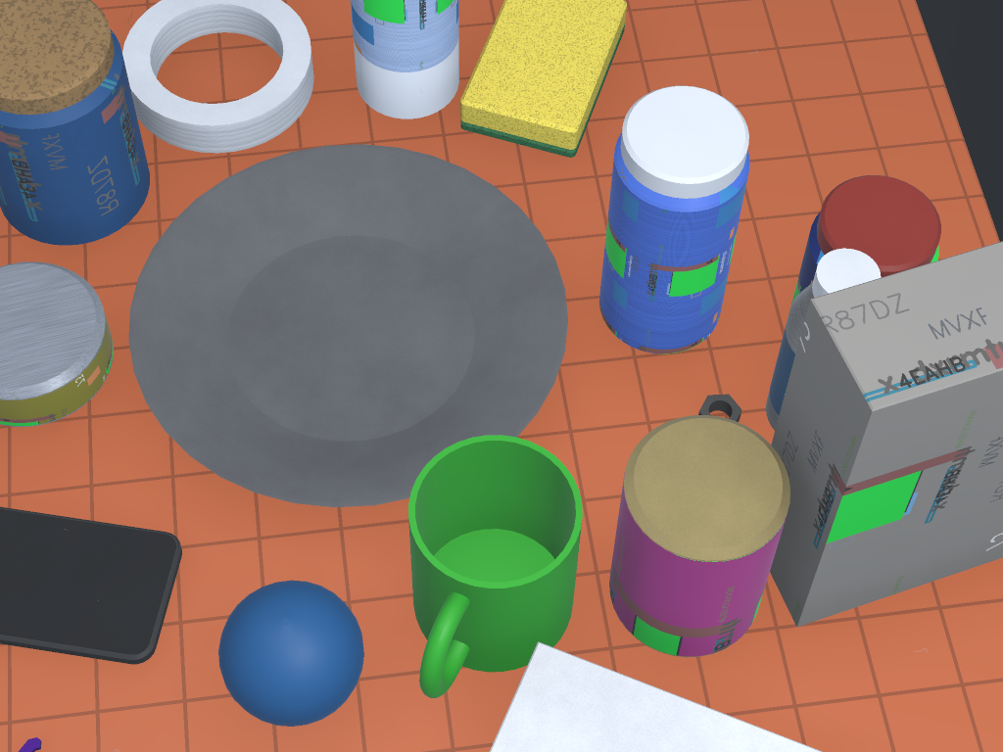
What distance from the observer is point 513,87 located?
41.89 inches

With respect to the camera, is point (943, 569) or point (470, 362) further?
point (470, 362)

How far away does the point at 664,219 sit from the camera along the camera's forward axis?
895 mm

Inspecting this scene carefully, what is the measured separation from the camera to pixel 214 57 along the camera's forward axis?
43.53 inches

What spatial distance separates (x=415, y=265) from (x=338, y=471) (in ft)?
0.454

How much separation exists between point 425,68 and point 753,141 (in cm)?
19.3

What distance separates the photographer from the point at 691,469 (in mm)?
834

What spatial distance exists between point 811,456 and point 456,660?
0.626 feet

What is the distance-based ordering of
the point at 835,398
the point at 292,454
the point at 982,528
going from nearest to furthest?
1. the point at 835,398
2. the point at 982,528
3. the point at 292,454

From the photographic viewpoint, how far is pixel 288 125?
3.532ft

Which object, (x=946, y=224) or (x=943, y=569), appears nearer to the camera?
(x=943, y=569)

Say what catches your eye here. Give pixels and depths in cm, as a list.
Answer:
- sponge (543, 71): 107.1 cm
- jar (673, 217): 89.2 cm

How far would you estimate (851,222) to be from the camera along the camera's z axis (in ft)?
3.026

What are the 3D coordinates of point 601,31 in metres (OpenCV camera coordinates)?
(0.058, -0.199, 1.088)

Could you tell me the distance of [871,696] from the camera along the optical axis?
0.896m

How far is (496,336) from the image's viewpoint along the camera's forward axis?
99.3 centimetres

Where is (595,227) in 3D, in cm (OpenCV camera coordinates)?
(5.2, -8.2, 104.3)

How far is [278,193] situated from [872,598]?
0.386m
